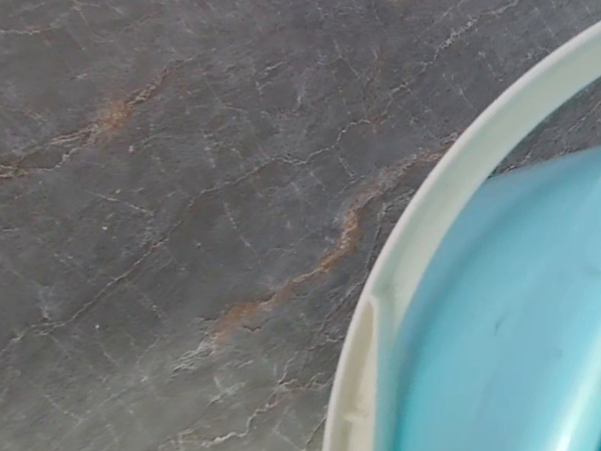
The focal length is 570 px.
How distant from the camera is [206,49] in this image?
300 millimetres

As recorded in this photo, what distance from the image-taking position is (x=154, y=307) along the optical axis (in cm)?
27.9

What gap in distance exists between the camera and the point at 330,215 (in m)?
0.284

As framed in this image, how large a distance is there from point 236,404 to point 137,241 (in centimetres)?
8.0

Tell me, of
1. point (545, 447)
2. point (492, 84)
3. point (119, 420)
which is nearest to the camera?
point (545, 447)

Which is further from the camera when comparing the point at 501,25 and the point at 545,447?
the point at 501,25

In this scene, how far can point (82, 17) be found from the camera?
30.3cm

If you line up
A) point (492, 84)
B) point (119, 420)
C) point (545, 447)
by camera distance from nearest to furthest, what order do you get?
point (545, 447) < point (119, 420) < point (492, 84)

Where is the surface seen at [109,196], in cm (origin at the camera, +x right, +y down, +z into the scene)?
(-7.7, -1.1, 28.8)

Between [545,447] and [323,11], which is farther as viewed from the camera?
[323,11]

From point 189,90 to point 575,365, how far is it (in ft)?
0.863

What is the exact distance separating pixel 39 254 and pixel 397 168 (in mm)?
157

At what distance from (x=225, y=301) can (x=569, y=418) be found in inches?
9.09

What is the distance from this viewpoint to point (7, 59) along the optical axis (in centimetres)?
30.0

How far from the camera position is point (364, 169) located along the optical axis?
0.288 m

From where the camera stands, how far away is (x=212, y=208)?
0.939 feet

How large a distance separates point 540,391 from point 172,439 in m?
0.234

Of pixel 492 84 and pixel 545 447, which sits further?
pixel 492 84

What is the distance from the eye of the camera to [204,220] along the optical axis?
0.285m

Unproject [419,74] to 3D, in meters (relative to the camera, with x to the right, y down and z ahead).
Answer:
(0.063, -0.073, 0.297)

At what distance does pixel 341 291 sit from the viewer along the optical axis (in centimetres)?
27.7

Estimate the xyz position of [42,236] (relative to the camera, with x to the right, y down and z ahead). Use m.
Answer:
(-0.101, 0.005, 0.286)

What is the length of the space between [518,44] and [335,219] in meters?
0.137
